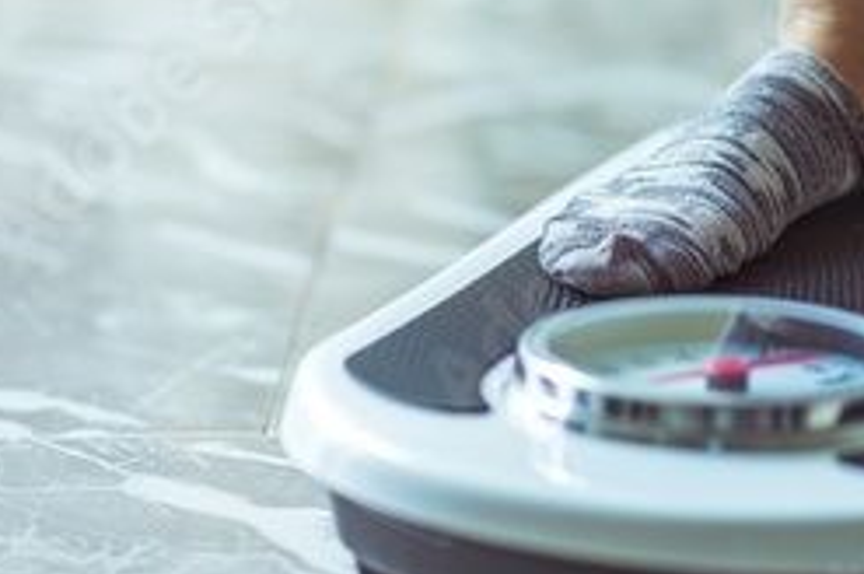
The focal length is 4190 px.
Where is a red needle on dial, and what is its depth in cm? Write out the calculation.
Location: (739, 365)
Edges: (648, 379), (823, 351)
Span in pixels = √((823 − 648)² + (379 − 351)²) = 177 px
Real span ≈ 6.6 cm
Depth = focal length × real span / span in pixels = 4190 × 6.6 / 177 = 156.2 cm
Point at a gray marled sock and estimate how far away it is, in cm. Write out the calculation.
Location: (722, 183)
Edges: (557, 278), (858, 106)
Span in pixels = √((858 − 557)² + (278 − 106)²) = 347 px
Real span ≈ 14.3 cm
Depth = focal length × real span / span in pixels = 4190 × 14.3 / 347 = 172.7 cm
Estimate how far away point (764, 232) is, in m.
1.72
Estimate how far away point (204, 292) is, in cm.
199.2
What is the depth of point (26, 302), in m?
1.97
